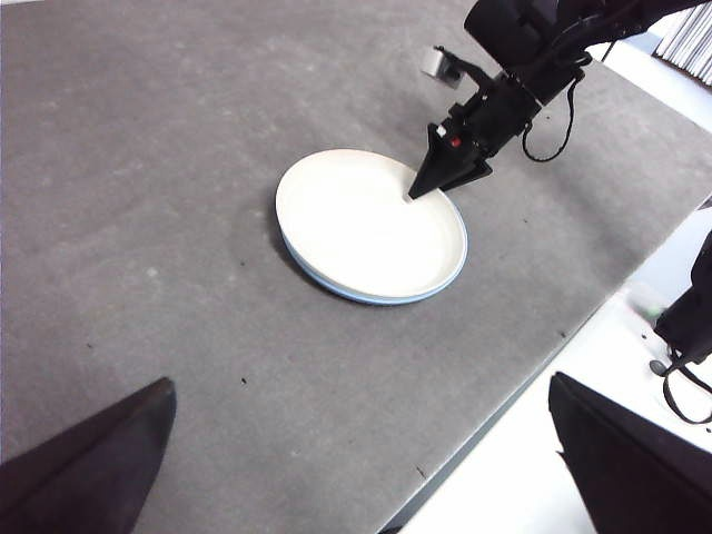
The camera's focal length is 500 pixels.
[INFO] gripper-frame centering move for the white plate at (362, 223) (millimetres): 4 left and 74 down
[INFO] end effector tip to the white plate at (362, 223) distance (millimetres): 425
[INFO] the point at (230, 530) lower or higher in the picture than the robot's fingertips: lower
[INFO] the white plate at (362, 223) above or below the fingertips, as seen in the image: above
